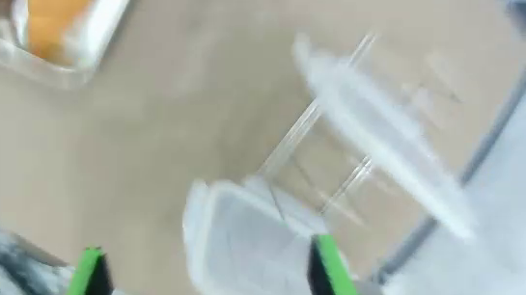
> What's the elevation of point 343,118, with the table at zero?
Approximately 14.6 cm.
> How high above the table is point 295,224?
Approximately 2.3 cm.
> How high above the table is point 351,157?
Approximately 0.0 cm.
